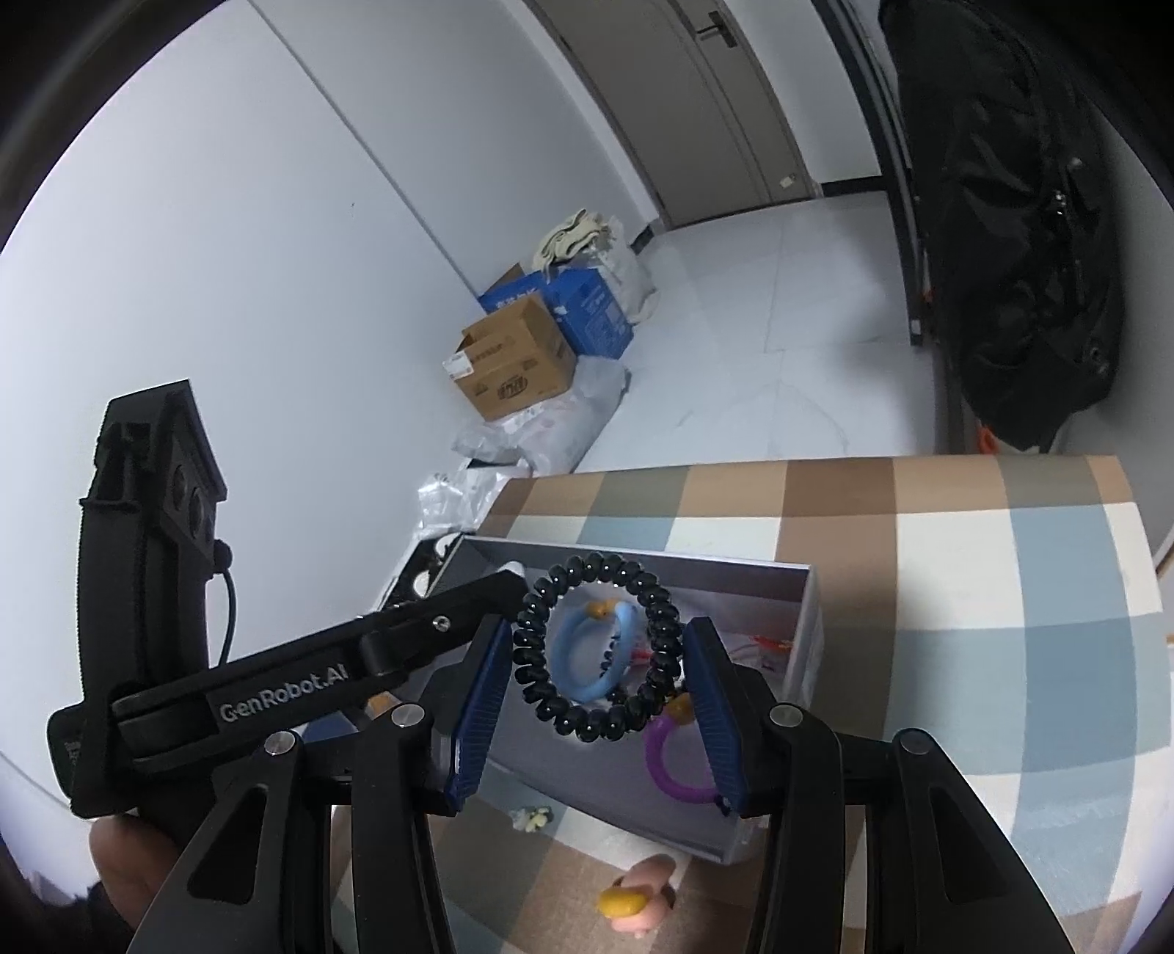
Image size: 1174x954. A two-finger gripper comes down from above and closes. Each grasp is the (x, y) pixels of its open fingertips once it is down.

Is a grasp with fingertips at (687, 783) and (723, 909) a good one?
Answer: Yes

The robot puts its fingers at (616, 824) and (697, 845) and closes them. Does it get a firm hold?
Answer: No

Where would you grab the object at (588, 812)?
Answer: [[649, 867], [665, 793]]

